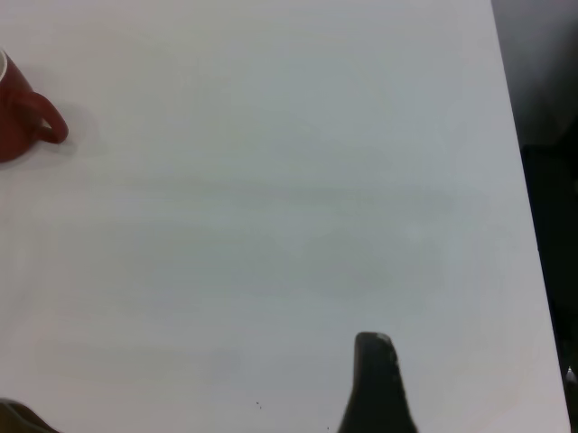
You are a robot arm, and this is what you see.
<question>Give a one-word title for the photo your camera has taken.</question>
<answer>Tabletop</answer>
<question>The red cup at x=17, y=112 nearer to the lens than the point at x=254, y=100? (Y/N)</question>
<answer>Y</answer>
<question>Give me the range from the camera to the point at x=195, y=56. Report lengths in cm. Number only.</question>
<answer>63.0</answer>
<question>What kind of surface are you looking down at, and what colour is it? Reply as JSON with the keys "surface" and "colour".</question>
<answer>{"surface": "tabletop", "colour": "white"}</answer>
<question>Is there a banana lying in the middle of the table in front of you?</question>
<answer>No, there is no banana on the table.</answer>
